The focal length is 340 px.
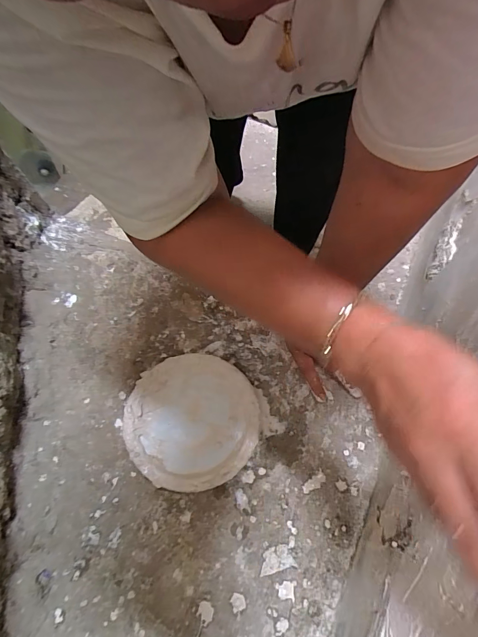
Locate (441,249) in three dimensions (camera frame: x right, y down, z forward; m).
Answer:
(0.361, -0.123, 0.612)

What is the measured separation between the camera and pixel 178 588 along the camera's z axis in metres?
0.386

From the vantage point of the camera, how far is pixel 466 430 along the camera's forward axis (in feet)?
0.569

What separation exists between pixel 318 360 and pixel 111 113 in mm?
396

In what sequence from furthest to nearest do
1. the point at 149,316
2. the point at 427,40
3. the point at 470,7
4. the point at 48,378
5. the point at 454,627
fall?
1. the point at 149,316
2. the point at 48,378
3. the point at 454,627
4. the point at 427,40
5. the point at 470,7

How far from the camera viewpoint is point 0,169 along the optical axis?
20.64 inches

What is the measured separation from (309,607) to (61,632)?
0.262m

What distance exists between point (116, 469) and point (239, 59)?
44.7 centimetres

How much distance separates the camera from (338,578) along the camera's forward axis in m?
0.387

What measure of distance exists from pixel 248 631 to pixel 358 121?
0.504 metres

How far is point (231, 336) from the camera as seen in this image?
53.2 cm

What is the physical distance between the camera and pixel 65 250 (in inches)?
23.48

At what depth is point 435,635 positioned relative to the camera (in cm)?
22.9

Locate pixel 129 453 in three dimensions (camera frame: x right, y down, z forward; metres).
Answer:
(-0.137, 0.171, 0.433)

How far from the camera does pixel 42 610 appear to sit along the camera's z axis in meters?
0.362

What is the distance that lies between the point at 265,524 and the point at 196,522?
0.083 meters

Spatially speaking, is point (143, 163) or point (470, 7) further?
point (143, 163)

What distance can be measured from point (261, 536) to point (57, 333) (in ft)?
1.313

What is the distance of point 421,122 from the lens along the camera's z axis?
8.51 inches

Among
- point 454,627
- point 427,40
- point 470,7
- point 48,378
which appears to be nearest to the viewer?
point 470,7

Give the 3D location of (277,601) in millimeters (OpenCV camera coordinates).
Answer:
(42, 314, 381)

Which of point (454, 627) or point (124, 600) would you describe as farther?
point (124, 600)
